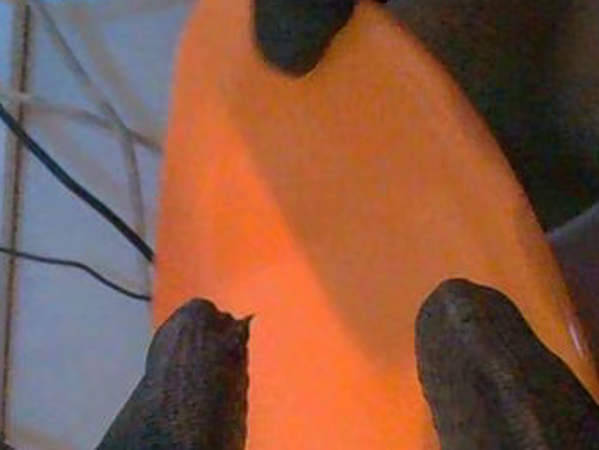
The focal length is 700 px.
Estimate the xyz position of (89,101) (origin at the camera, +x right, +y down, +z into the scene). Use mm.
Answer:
(-152, -88, 501)

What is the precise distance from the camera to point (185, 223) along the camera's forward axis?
27.3 cm

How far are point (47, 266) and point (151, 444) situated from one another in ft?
1.601

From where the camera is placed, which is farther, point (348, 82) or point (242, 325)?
point (348, 82)

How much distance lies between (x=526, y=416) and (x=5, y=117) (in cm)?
45.1

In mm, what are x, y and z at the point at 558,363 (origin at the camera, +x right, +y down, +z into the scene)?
(29, 16, 76)

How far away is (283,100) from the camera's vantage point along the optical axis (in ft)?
0.659

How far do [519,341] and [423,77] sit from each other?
0.075m

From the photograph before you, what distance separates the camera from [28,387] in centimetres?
54.4

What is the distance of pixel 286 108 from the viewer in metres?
0.200

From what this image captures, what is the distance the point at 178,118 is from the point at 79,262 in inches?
11.71

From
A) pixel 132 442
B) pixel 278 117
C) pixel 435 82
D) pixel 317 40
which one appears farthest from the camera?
pixel 278 117

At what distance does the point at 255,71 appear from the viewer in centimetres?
21.1

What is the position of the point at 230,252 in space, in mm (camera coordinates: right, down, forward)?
(-26, 11, 251)

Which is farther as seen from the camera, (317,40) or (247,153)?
(247,153)

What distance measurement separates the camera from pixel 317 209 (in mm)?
199

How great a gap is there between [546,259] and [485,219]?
1.6 cm

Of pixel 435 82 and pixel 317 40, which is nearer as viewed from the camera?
pixel 435 82

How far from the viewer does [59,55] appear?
19.33 inches

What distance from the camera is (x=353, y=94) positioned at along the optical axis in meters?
0.169

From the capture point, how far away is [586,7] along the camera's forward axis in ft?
1.435

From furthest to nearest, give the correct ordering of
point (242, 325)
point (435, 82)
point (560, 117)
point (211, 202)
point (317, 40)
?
point (560, 117) → point (211, 202) → point (317, 40) → point (435, 82) → point (242, 325)

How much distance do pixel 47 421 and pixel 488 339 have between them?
548 mm
